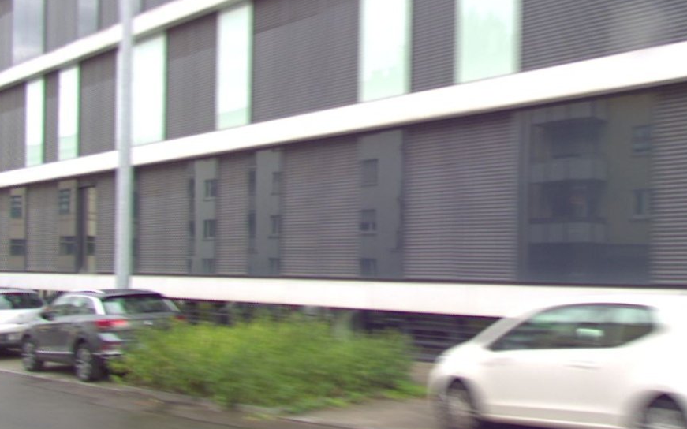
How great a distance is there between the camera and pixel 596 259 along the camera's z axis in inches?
483

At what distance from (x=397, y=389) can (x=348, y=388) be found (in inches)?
32.7

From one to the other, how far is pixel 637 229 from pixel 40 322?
11.2 meters

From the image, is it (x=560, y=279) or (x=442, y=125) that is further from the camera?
(x=442, y=125)

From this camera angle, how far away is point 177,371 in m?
11.9

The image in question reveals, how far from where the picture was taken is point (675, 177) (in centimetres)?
1142

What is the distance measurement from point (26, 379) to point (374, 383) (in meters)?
7.06

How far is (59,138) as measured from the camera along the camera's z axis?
2806 cm

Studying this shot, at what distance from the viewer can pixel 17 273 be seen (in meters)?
30.3

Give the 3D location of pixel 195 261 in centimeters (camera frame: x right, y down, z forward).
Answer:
(-377, 121, 2117)

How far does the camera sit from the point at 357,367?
37.2ft

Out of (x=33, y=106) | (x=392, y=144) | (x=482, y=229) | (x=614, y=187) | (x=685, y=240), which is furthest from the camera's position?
(x=33, y=106)

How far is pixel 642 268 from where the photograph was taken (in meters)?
11.7

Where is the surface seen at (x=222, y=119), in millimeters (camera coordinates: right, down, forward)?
(-2947, -2297, 20709)

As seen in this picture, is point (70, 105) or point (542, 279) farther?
point (70, 105)

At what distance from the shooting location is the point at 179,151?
21.6 meters

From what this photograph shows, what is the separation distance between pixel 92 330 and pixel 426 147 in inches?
267

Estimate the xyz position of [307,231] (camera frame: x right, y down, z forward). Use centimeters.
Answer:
(-75, 39, 1801)

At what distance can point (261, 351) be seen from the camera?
11.4 m

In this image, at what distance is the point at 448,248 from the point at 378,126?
2926mm

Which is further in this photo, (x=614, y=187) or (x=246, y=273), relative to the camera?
(x=246, y=273)

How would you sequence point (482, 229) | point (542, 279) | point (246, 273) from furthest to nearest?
1. point (246, 273)
2. point (482, 229)
3. point (542, 279)

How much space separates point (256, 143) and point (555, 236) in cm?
844
